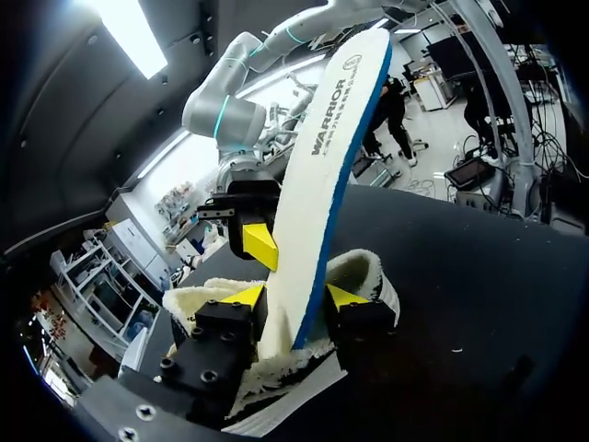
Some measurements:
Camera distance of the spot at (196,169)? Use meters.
4.04 meters.
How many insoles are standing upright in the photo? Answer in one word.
One
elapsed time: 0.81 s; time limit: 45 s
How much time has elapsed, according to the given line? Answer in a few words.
0.81 s
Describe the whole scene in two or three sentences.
A gripper with black and yellow fingers is at a white insole with a blue edge, which stands upright over a fuzzy cream-coloured item on a dark table. Behind it are a pale robot arm with teal rings and a brightly lit room with shelves, equipment and cables. A person in dark clothes is partly visible in the background.
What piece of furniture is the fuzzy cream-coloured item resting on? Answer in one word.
Table
